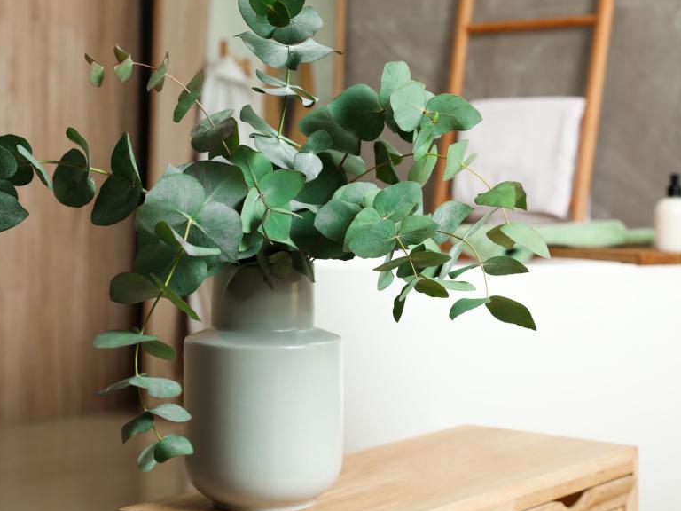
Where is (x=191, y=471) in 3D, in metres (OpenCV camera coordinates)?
(-0.15, 0.21, 1.05)

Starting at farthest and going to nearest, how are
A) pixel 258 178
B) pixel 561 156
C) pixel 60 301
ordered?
pixel 60 301 > pixel 561 156 > pixel 258 178

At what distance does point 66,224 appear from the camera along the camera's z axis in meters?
3.97

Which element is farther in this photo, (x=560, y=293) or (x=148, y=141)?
(x=148, y=141)

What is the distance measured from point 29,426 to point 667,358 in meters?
2.58

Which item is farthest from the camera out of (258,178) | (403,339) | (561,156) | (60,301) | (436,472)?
(60,301)

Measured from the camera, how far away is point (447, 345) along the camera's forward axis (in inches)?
76.3

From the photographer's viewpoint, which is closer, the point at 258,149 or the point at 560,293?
the point at 258,149

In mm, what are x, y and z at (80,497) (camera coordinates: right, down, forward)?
(-706, 655, 2885)

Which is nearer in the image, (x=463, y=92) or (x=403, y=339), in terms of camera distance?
(x=403, y=339)

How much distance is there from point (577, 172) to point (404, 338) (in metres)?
1.33

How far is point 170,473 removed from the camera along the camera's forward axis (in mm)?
3170

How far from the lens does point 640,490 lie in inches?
78.6

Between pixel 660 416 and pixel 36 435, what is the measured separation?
2401 mm

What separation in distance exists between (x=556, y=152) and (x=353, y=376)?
1.35 meters

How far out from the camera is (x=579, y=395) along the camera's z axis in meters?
1.98

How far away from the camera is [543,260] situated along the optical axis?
226 cm

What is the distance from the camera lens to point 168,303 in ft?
13.1

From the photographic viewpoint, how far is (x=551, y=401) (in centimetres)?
197

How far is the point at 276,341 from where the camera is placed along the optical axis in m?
1.03

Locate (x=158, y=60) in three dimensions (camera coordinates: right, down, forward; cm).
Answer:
(-69, -74, 402)

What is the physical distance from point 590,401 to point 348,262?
1.74ft

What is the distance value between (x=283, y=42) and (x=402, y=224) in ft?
0.68
